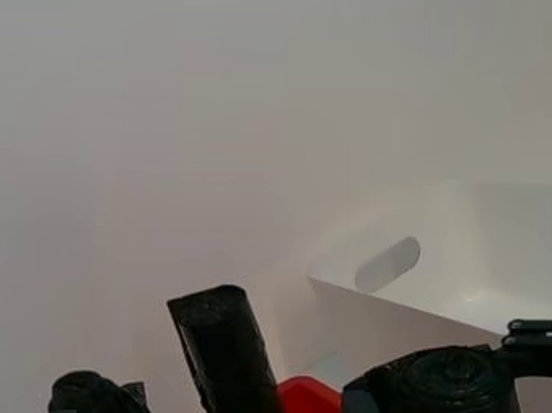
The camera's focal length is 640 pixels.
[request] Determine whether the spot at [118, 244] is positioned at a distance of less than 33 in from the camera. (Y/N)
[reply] Y
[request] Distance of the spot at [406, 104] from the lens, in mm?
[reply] 621 mm
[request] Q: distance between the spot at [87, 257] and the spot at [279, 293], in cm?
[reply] 17.9 cm
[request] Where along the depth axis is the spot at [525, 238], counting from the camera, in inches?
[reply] 22.5 in
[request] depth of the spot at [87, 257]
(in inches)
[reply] 17.8 in
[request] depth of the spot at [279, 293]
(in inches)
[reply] 22.1 in
